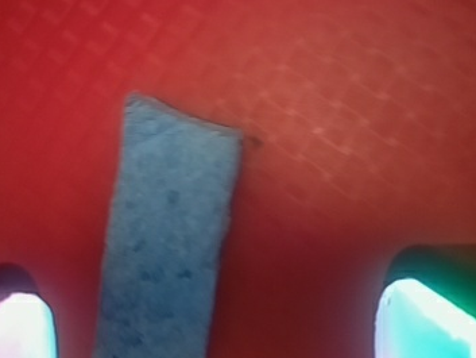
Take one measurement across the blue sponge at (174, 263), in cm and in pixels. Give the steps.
Actual span: about 2.8 cm
Opposite edges: (105, 253), (217, 270)
Span in the image = sqrt((217 - 105)^2 + (270 - 253)^2) = 113 px
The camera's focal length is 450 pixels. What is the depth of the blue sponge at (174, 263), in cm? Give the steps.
Distance from the camera = focal length * actual span / span in the image = 450 * 2.8 / 113 = 11.2 cm
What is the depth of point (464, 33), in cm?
11.0
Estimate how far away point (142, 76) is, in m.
0.120
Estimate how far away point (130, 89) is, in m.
0.120
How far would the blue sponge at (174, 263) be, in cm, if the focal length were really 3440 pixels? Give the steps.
Distance from the camera = focal length * actual span / span in the image = 3440 * 2.8 / 113 = 85.2 cm
